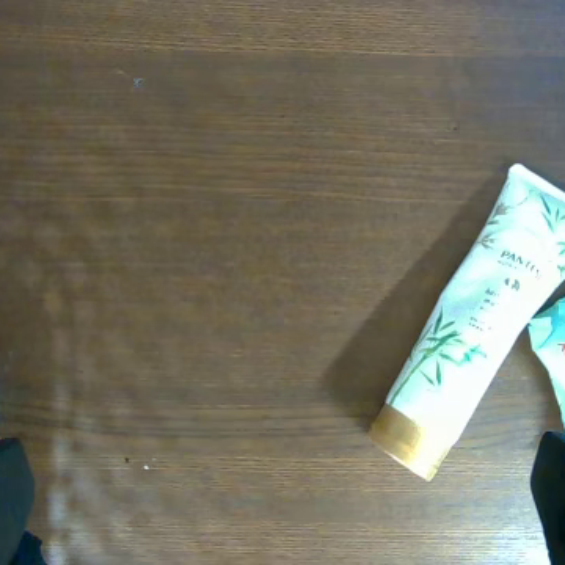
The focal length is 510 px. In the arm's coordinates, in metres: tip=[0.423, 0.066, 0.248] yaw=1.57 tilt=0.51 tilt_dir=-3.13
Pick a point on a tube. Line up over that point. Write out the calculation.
Tube: pixel (543, 229)
Where the gripper would land: (286, 353)
Offset right in the image ~ 0.167 m
Offset up in the image ~ 0.082 m
Image right, in the arm's axes = (cos(yaw), sin(yaw)) = (cos(1.57), sin(1.57)) = (0.001, 1.000)
Image up, in the arm's axes = (-sin(yaw), cos(yaw)) = (-1.000, 0.001)
Move = offset right * image right + offset up * image up = 0.167 * (0.001, 1.000) + 0.082 * (-1.000, 0.001) = (-0.082, 0.167) m
New position = tip + move = (0.423, 0.066) + (-0.082, 0.167) = (0.341, 0.233) m
Length of the move = sqrt((-0.082)**2 + 0.167**2) = 0.186 m
Lined up before the move (within 0.02 m)? 0.186 >= 0.02, so no
